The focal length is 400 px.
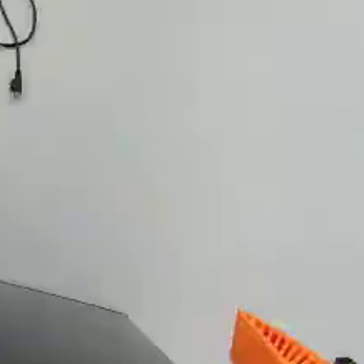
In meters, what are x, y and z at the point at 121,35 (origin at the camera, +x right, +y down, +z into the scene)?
(-0.154, -0.356, 1.029)

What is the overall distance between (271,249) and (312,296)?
0.149 m

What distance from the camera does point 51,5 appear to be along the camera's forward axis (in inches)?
39.13

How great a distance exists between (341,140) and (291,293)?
1.302ft

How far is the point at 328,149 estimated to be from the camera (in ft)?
3.676

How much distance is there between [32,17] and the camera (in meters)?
0.976

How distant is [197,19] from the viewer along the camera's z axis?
1090 mm

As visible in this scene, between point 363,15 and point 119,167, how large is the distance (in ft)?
2.423

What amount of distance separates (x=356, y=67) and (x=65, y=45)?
728 mm

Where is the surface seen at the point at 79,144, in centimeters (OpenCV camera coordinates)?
(-24.5, -9.0, 95.2)

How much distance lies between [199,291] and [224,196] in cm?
23.8

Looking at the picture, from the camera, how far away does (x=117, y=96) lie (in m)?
1.000

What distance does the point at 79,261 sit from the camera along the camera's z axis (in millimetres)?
900

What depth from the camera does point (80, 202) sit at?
3.042 ft

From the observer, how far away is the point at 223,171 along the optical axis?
1.038 m

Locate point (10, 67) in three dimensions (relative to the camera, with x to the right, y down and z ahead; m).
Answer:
(-0.410, -0.279, 0.939)

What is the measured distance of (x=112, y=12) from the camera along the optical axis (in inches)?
40.70

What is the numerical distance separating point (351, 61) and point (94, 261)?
818 millimetres
